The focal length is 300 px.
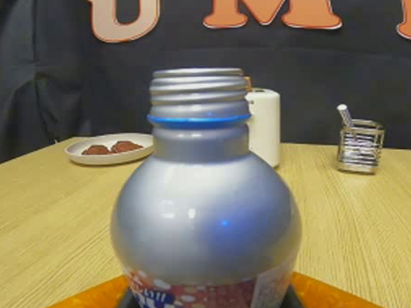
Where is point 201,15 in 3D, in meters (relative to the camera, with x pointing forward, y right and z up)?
(0.826, -0.013, 0.500)

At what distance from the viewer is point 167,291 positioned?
0.300 feet

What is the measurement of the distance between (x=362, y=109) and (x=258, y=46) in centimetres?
37.2

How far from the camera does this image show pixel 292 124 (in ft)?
2.777

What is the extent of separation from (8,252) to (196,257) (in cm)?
30.6

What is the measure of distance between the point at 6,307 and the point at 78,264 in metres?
0.100

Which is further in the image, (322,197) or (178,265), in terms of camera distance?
(322,197)

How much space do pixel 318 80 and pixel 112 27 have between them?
720 mm

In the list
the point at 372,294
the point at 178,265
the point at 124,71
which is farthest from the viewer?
the point at 124,71

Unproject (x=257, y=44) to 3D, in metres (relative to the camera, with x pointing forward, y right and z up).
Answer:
(0.809, 0.154, 0.375)

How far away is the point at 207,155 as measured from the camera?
95mm

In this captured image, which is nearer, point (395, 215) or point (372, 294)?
point (372, 294)

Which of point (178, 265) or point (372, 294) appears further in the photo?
point (372, 294)

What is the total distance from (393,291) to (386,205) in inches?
8.62

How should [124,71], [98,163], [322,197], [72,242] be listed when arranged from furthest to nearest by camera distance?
[124,71]
[98,163]
[322,197]
[72,242]

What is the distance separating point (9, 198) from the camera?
0.413 metres

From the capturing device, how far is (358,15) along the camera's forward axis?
0.691m

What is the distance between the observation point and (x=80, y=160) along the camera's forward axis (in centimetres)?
60.6

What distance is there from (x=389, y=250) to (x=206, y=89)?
323 mm

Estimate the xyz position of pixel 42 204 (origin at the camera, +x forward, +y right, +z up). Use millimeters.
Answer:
(402, -254, -87)

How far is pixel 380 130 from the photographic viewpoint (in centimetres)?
50.4

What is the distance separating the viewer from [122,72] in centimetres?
96.2

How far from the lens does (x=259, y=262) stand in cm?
9.0
